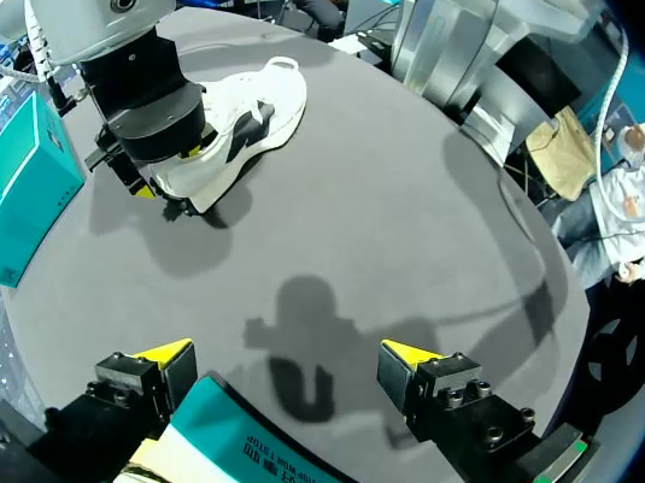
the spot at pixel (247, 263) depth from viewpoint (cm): 30.6
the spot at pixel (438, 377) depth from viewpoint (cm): 6.4
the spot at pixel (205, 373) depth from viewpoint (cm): 25.6
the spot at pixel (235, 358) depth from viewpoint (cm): 26.9
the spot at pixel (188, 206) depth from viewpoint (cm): 30.0
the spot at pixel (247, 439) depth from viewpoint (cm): 18.8
